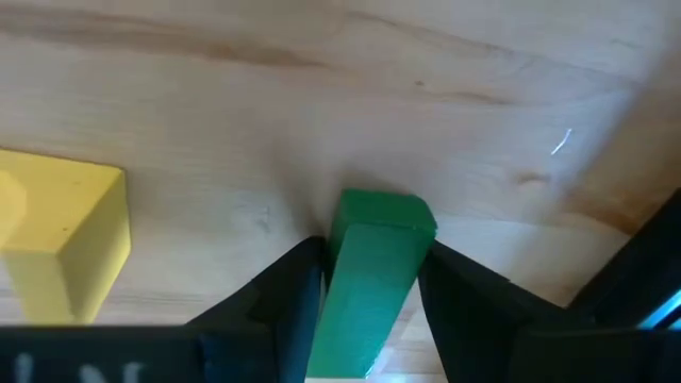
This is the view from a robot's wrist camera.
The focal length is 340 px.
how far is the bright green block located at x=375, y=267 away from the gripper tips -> about 16 mm
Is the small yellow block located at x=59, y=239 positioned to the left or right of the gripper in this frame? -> left
